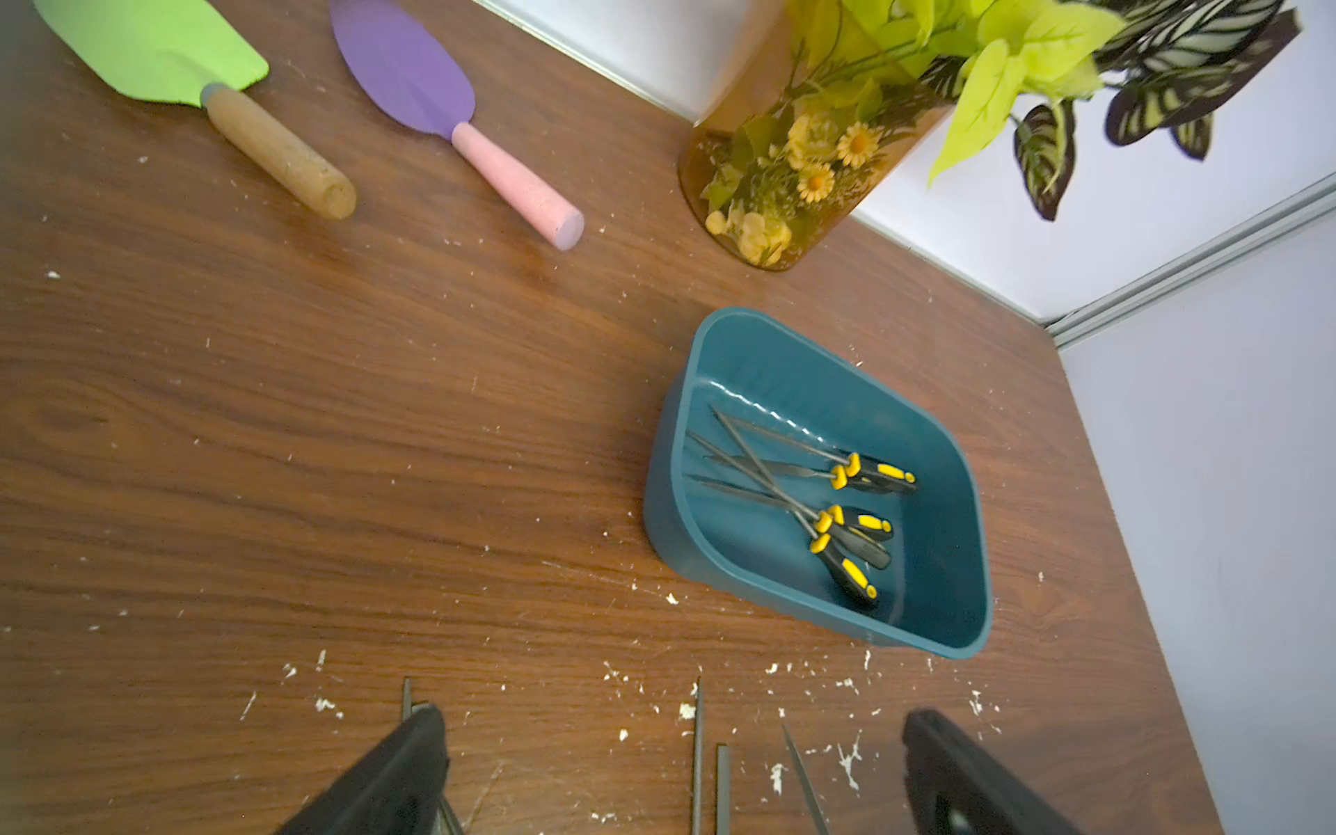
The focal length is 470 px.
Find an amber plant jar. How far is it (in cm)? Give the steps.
Location: (814, 123)
Endpoints: (733, 84), (862, 198)
Size in the image = √((862 − 733)² + (198 − 84)²) = 172 px
True size ≈ 12.8 cm
Depth = focal length × true size ÷ size in the image = 470 × 12.8 ÷ 172 = 35.0 cm
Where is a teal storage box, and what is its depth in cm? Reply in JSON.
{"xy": [758, 372], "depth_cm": 33.3}
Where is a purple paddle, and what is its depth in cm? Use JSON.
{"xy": [410, 76], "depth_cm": 31.0}
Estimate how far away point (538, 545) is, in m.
0.256
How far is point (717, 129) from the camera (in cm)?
38.6
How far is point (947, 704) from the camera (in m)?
0.355
